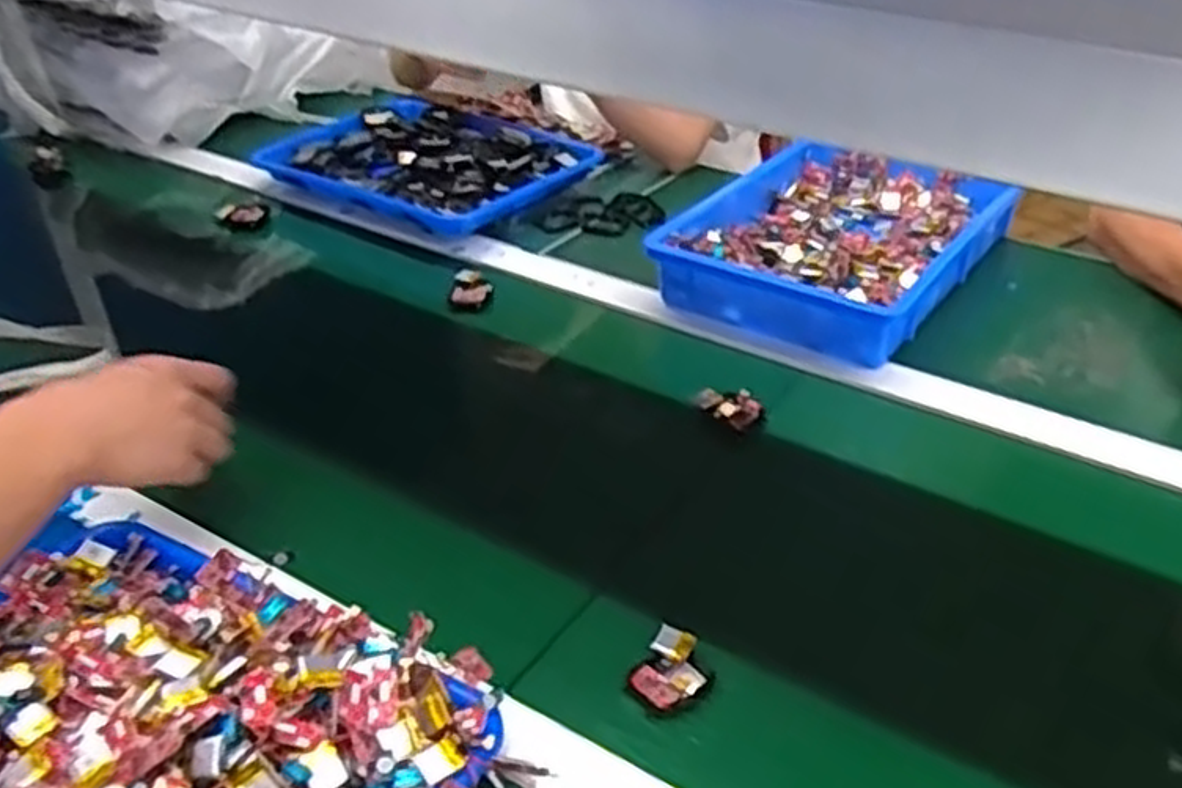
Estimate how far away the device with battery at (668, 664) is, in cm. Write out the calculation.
Edges: (697, 640), (647, 710)
True span: about 5.0 cm
Apparent span = sqrt((697 - 647)^2 + (710 - 640)^2) = 86 px
Focal length: about 1030 px
Distance = focal length * true span / apparent span = 1030 * 5.0 / 86 = 59.9 cm
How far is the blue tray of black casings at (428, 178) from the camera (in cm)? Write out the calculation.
Edges: (254, 158), (601, 162)
True span: about 39.0 cm
Apparent span = sqrt((601 - 254)^2 + (162 - 158)^2) = 347 px
Distance = focal length * true span / apparent span = 1030 * 39.0 / 347 = 115.8 cm
